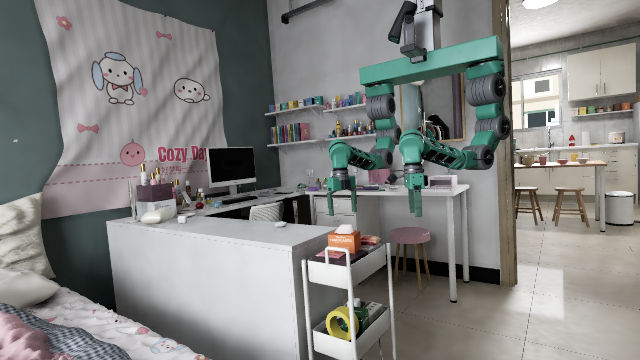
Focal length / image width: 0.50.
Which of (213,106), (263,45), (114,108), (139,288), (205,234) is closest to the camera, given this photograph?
(205,234)

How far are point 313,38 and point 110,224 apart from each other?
2.363 meters

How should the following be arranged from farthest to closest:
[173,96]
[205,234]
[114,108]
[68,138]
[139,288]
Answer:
1. [173,96]
2. [114,108]
3. [68,138]
4. [139,288]
5. [205,234]

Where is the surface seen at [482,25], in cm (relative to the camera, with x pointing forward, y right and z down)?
(234.9, 115.5, -109.8)

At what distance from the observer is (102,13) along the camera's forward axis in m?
2.227

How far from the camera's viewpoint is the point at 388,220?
9.597 feet

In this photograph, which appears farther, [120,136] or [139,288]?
[120,136]

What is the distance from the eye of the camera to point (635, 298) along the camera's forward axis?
2.098 meters

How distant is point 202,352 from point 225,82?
229.9cm

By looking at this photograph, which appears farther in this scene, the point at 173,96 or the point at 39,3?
the point at 173,96

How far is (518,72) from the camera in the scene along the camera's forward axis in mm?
6003

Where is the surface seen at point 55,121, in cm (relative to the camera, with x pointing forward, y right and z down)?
(201.8, -161.6, -35.7)

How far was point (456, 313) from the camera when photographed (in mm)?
2069

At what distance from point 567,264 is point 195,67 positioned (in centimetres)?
351.0

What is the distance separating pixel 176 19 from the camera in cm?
265.7

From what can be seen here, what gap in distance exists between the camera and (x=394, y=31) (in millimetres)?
1296

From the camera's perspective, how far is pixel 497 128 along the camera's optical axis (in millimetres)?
1329

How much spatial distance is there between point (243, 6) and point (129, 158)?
1.886 metres

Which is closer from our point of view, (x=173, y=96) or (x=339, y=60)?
(x=173, y=96)

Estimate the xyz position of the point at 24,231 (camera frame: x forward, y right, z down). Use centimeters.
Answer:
(179.8, -160.8, 28.0)

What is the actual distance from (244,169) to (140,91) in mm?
1013

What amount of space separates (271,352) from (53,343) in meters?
0.717

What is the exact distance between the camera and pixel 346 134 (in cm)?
305.1
